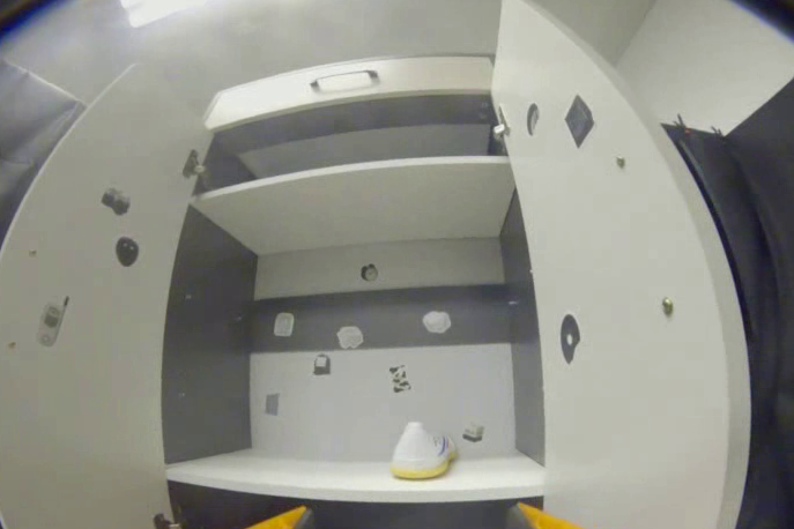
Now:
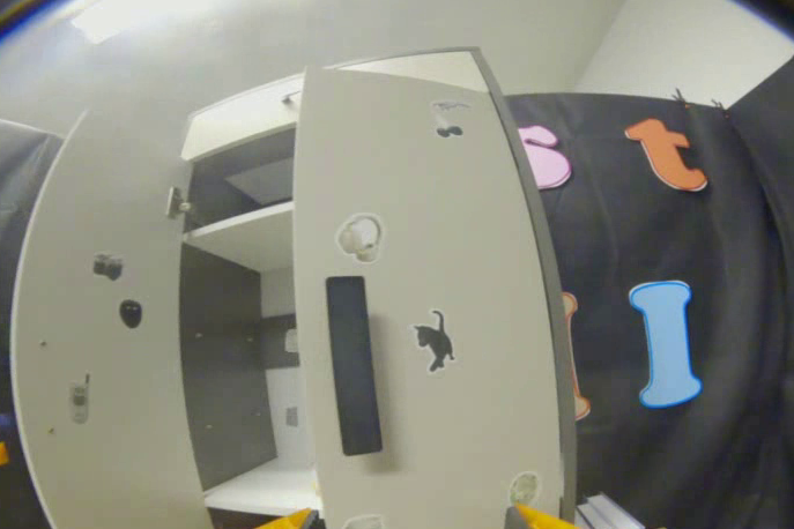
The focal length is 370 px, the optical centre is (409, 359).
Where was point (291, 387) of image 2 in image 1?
[276, 373]
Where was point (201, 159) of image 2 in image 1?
[223, 130]
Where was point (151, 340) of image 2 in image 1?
[141, 285]
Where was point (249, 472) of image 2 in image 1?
[218, 455]
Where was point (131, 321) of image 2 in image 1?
[125, 259]
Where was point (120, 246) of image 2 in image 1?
[131, 188]
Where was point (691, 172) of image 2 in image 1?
hidden
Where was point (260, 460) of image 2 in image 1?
[232, 447]
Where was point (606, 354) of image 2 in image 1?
hidden
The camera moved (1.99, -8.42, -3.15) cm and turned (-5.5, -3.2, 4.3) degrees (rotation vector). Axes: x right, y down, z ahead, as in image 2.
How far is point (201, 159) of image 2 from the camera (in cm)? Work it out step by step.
Same point in image 1: (223, 130)
Lens distortion: too large to triangulate
Depth by eye ≈ 46.8 cm
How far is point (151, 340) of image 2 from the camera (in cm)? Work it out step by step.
Same point in image 1: (141, 285)
Lens distortion: too large to triangulate
Depth by eye ≈ 40.5 cm
